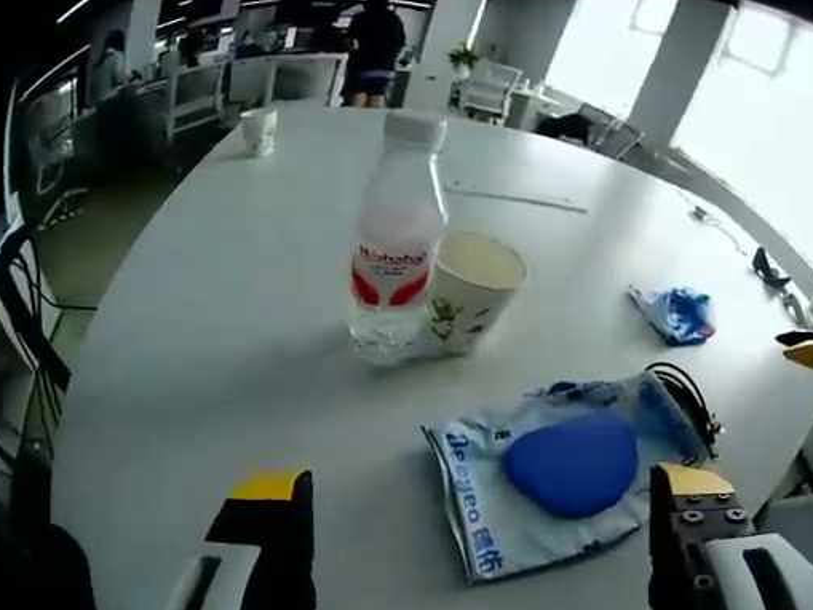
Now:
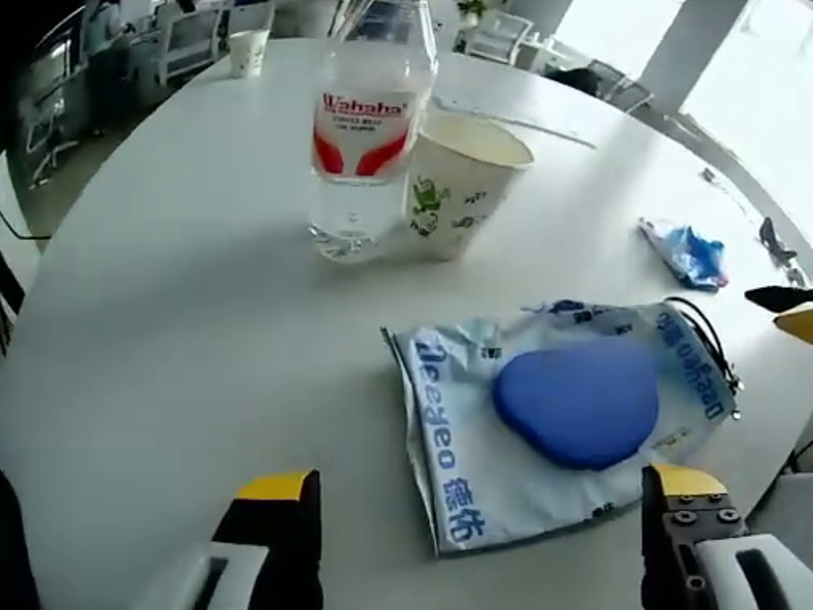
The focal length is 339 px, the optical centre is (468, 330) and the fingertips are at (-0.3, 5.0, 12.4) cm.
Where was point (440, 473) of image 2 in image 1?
[469, 525]
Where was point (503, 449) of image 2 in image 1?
[515, 506]
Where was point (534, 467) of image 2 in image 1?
[538, 517]
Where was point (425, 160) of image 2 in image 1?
[442, 285]
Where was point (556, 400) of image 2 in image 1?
[554, 465]
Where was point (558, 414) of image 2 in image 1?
[555, 476]
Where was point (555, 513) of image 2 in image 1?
[555, 550]
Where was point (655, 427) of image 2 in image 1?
[635, 478]
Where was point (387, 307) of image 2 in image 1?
[417, 402]
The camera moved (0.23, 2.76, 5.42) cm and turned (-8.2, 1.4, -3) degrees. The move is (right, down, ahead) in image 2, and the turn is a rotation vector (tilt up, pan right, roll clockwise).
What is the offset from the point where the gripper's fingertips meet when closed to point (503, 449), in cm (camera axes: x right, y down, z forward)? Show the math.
Same point in image 1: (515, 506)
Lens distortion: too large to triangulate
Depth by eye ≈ 15.3 cm
Right of the camera ≈ 1.7 cm
Down from the camera ≈ 5.6 cm
From the fingertips = (right, down, depth) − fingertips = (1.7, 5.6, 15.3) − (-0.3, 5.0, 12.4) = (2.0, 0.6, 2.9) cm
Between the fingers? no
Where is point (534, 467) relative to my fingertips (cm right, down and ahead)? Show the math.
Same point in image 1: (538, 517)
Lens distortion: too large to triangulate
Depth by eye ≈ 15.0 cm
Right of the camera ≈ 3.1 cm
Down from the camera ≈ 6.5 cm
From the fingertips = (right, down, depth) − fingertips = (3.1, 6.5, 15.0) − (-0.3, 5.0, 12.4) = (3.4, 1.5, 2.6) cm
Between the fingers? no
